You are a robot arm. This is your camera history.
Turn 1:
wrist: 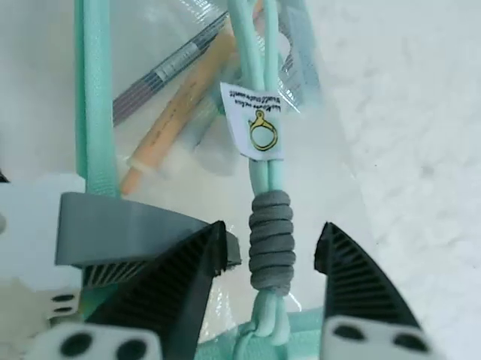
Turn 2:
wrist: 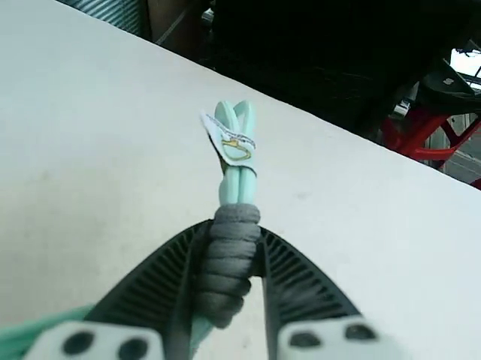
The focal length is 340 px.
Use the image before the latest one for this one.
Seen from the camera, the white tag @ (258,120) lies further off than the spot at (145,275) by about 44 mm.
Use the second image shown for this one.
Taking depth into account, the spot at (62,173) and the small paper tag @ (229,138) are 270 mm apart.
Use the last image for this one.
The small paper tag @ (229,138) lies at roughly 151 mm from the camera.
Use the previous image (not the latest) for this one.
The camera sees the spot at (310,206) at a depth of 259 mm.
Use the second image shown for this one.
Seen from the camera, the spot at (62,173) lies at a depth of 350 mm.
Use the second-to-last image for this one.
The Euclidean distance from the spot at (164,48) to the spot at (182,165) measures 79 mm.
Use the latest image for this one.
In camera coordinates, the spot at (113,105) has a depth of 416 mm.
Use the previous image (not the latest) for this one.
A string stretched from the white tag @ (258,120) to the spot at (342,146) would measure 127 mm.
